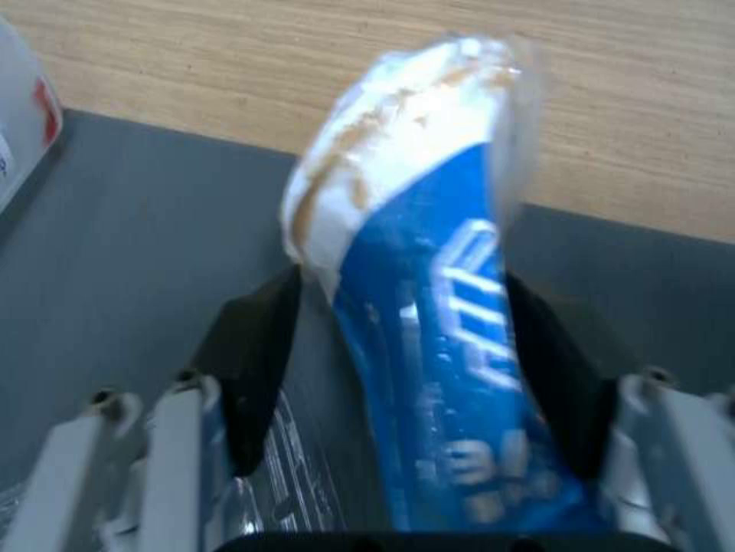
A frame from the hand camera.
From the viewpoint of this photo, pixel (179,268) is 18.1 centimetres away.
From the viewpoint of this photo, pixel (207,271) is 18.1 centimetres away.
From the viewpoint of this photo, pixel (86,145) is 20.7 centimetres away.
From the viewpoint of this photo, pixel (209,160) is 20.6 centimetres away.
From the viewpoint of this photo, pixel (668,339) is 18.0 centimetres away.
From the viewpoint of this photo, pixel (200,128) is 21.8 centimetres away.
